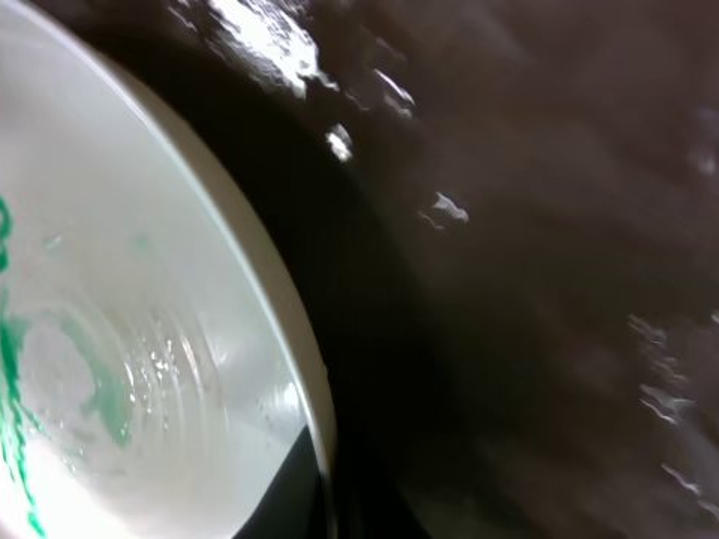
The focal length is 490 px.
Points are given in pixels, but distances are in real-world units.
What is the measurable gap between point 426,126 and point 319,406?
5.0 centimetres

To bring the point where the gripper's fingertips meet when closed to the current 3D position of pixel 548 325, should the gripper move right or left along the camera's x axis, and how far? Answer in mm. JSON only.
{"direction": "right", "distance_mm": 34}

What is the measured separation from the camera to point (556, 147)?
69mm

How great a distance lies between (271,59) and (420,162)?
31 mm

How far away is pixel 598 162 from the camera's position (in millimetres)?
67

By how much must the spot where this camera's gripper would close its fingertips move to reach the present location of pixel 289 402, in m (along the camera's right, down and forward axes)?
(-0.009, -0.007, 0.004)

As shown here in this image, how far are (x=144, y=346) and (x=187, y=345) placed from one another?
0.050ft

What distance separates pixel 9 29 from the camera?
10.6cm

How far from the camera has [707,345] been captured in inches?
2.69

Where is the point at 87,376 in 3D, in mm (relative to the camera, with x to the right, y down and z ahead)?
(-75, 29, 129)

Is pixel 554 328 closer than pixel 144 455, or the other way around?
pixel 554 328

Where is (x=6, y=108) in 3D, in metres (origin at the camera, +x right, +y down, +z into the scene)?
(-0.087, -0.040, 0.114)

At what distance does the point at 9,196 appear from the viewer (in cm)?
12.5

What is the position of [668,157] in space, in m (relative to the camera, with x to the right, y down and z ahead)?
(0.040, -0.014, 0.064)

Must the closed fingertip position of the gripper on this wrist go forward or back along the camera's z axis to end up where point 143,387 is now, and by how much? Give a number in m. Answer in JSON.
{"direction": "forward", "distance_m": 0.027}

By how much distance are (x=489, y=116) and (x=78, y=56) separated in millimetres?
86

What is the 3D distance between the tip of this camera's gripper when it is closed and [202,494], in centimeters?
4.8

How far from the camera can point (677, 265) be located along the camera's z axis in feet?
0.220

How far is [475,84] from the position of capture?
0.070 metres

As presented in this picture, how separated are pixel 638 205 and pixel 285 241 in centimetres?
5.7

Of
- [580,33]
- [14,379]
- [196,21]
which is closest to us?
[580,33]

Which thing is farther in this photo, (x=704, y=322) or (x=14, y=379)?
(x=14, y=379)

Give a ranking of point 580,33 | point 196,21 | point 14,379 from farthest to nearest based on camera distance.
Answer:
point 14,379 > point 196,21 > point 580,33

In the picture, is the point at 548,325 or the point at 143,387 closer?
the point at 548,325

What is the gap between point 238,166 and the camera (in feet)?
0.298

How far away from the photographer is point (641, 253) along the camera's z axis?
0.224ft
